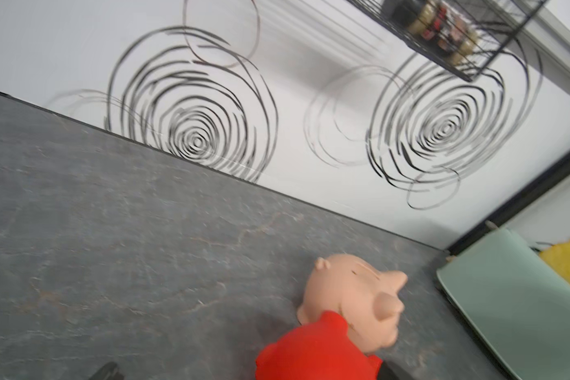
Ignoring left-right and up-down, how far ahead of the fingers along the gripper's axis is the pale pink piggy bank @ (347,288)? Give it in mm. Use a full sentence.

Measured along the approach axis, the fingertips are short of the pale pink piggy bank @ (347,288) by 182mm.

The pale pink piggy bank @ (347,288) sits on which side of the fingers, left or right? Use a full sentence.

The pale pink piggy bank @ (347,288) lies to the gripper's right.

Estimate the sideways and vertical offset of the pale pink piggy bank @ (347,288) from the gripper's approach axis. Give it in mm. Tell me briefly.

Shift 114mm right and 130mm down.

